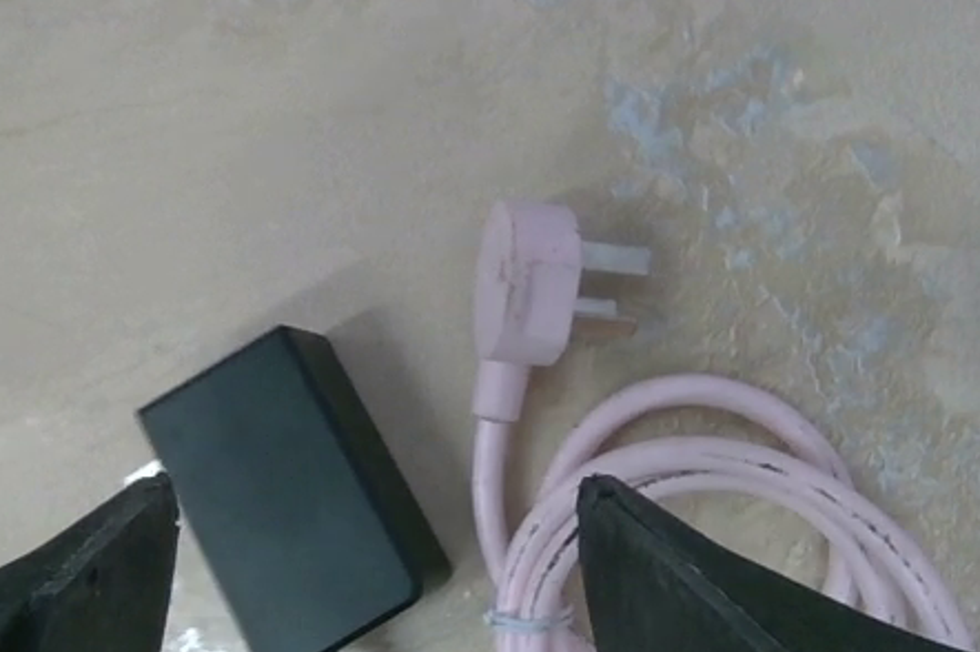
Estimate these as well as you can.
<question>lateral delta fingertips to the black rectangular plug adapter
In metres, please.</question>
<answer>left 0.018</answer>
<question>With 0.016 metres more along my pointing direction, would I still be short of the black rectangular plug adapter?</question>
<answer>yes</answer>
